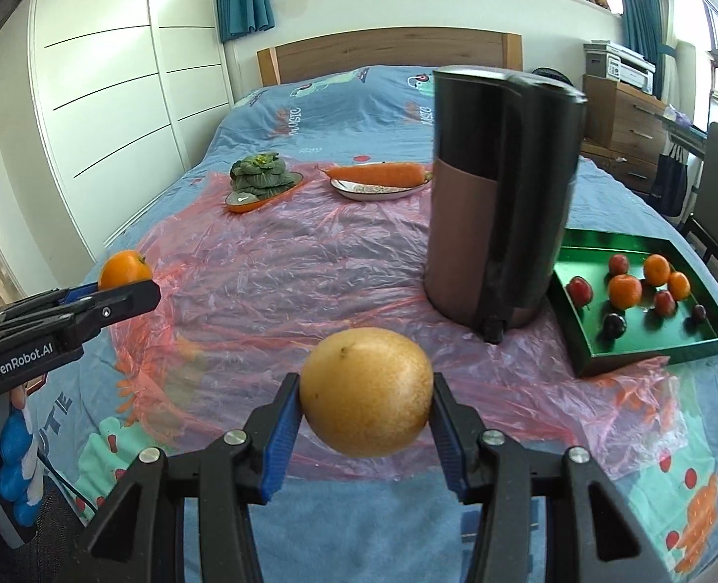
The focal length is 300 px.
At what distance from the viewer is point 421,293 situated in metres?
0.33

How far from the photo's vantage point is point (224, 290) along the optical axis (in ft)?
1.20

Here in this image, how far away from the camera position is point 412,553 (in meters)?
0.14

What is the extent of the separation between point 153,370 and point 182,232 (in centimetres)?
32.9

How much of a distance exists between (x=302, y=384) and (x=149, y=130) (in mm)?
1497

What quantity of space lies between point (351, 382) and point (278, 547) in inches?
6.76

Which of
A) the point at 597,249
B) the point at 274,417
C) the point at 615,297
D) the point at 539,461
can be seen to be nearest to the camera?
the point at 539,461

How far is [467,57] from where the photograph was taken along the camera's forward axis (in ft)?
4.05

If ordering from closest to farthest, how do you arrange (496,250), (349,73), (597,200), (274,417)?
(274,417) → (496,250) → (597,200) → (349,73)

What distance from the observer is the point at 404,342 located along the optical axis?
0.10m

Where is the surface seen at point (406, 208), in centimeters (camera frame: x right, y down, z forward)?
(7.4, -12.8, 45.1)

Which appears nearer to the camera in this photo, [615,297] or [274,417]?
[274,417]

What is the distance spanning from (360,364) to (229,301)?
30.0 cm

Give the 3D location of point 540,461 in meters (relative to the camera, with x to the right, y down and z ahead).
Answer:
(0.052, 0.049, 0.065)

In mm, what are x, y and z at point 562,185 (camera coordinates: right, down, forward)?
(105, -56, 124)

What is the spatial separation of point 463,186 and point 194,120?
5.558ft

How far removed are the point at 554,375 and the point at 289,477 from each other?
0.779 feet

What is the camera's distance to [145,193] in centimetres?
104.3

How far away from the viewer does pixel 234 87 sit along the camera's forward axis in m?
1.56

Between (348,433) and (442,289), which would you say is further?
(442,289)

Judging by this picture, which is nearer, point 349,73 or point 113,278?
point 113,278

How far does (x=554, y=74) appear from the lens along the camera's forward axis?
1.14 m

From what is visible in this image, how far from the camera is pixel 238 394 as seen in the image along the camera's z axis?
0.25m
